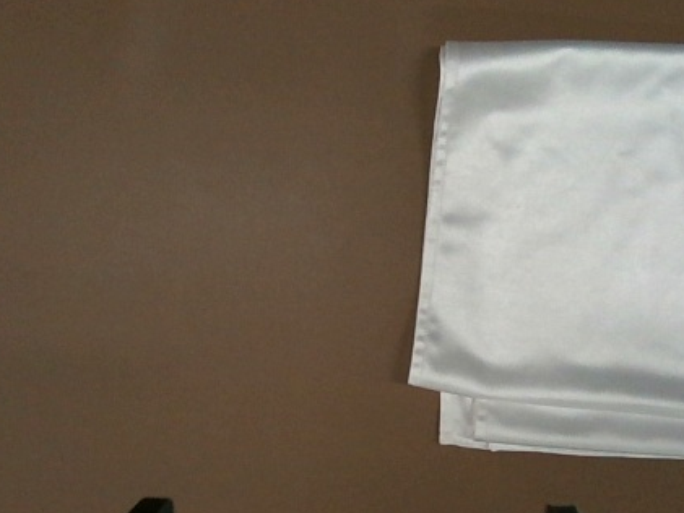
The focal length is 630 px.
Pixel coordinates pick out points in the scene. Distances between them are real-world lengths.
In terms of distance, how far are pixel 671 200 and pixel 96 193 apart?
1.708ft

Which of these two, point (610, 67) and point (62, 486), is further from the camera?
point (62, 486)

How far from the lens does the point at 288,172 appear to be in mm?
583

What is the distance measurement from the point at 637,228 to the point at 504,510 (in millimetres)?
280

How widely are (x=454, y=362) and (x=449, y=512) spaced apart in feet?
0.459

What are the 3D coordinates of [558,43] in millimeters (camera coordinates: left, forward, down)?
(-186, 537, -184)

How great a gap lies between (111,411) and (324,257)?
0.816 feet

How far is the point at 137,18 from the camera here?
1.989 feet

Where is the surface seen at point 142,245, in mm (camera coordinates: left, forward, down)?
(183, 601, -9)

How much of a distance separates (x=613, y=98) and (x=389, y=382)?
319mm

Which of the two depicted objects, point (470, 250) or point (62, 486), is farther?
point (62, 486)

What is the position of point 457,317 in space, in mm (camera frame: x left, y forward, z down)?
(-103, 553, 54)

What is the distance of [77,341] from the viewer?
60.9cm

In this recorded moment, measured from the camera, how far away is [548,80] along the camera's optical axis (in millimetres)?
540

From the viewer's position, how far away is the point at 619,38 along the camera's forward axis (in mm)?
543

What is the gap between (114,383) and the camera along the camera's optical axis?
60.3cm

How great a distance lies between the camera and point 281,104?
1.920 ft

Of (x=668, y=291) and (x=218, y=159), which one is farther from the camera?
(x=218, y=159)

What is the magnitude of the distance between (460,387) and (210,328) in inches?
9.25

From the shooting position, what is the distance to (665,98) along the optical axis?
53.0 cm

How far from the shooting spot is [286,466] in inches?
22.75
